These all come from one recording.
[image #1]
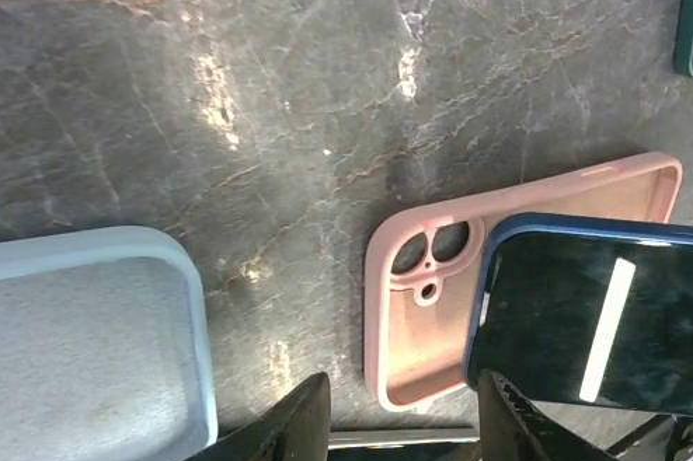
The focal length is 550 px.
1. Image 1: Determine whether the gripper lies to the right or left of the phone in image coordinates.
Left.
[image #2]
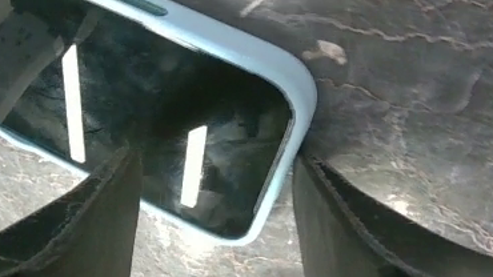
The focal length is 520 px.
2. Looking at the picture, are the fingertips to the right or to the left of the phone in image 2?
Right.
